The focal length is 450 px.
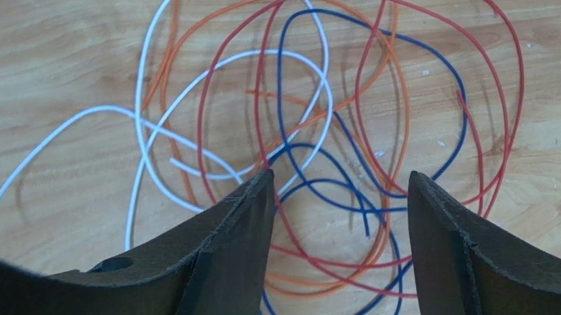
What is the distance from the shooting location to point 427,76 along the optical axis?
23.4 centimetres

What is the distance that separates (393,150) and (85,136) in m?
0.150

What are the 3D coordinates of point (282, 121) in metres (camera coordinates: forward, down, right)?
(0.215, -0.018, 0.001)

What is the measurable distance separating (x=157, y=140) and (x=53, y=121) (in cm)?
4.6

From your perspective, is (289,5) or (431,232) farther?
(289,5)

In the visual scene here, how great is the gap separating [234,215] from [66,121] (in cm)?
14.5

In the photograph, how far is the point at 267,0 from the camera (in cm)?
22.7

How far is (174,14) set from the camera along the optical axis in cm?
21.9

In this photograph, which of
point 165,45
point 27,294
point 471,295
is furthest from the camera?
point 165,45

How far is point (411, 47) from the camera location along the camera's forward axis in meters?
0.233

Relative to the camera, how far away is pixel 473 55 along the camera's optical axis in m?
0.237

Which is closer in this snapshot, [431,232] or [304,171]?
[431,232]

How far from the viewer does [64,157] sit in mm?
217

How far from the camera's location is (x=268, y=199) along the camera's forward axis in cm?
13.6

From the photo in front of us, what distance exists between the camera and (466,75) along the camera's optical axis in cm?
23.6

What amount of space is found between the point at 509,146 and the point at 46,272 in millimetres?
235

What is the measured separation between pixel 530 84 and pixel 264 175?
18.7cm

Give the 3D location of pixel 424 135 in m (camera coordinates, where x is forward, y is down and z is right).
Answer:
(0.233, -0.012, 0.078)

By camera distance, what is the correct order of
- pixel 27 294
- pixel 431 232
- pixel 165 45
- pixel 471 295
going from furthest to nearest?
pixel 165 45 > pixel 431 232 > pixel 471 295 > pixel 27 294

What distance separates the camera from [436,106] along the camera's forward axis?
234mm

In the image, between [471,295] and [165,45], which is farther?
[165,45]

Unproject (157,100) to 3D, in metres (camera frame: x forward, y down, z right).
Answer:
(0.221, -0.028, -0.058)

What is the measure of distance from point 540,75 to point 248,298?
221 mm
